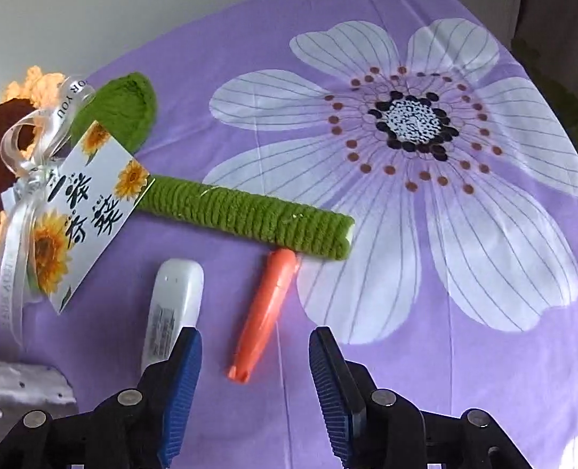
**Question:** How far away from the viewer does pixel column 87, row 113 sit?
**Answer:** 8.1 inches

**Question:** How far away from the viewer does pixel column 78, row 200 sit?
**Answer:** 7.2 inches

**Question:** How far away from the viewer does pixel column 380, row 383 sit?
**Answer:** 5.3 inches

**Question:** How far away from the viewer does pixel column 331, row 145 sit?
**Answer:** 7.3 inches

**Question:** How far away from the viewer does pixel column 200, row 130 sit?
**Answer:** 8.4 inches

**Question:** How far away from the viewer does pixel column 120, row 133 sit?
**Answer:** 8.5 inches

